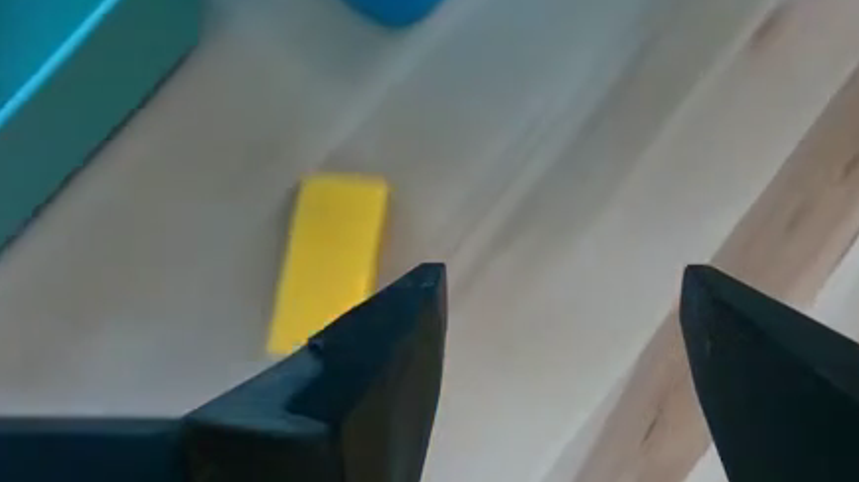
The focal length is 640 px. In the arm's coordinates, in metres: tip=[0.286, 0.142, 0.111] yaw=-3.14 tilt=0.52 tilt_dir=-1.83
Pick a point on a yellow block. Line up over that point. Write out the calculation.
Yellow block: at (332, 259)
Going straight down, the gripper lands at: (498, 291)
Error right in the image ≈ -0.057 m
Error up in the image ≈ 0.010 m
Image right, in the arm's axes = (cos(yaw), sin(yaw)) = (cos(-3.14), sin(-3.14)) = (-1.000, -0.002)
Image up, in the arm's axes = (-sin(yaw), cos(yaw)) = (0.002, -1.000)
Move = error right * image right + error up * image up = -0.057 * (-1.000, -0.002) + 0.010 * (0.002, -1.000) = (0.057, -0.010) m
New position = tip + move = (0.286, 0.142) + (0.057, -0.010) = (0.343, 0.132) m
Distance to move = sqrt(0.057^2 + (-0.010)^2) = 0.058 m
Lined up before the move (within 0.02 m)? 0.058 >= 0.02, so no
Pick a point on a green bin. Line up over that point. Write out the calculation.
Green bin: at (62, 83)
Going straight down, the gripper lands at: (498, 291)
Error right in the image ≈ -0.114 m
Error up in the image ≈ 0.049 m
Image right, in the arm's axes = (cos(yaw), sin(yaw)) = (cos(-3.14), sin(-3.14)) = (-1.000, -0.002)
Image up, in the arm's axes = (-sin(yaw), cos(yaw)) = (0.002, -1.000)
Move = error right * image right + error up * image up = -0.114 * (-1.000, -0.002) + 0.049 * (0.002, -1.000) = (0.114, -0.049) m
New position = tip + move = (0.286, 0.142) + (0.114, -0.049) = (0.400, 0.093) m
Distance to move = sqrt(0.114^2 + (-0.049)^2) = 0.124 m
Lined up before the move (within 0.02 m)? 0.124 >= 0.02, so no
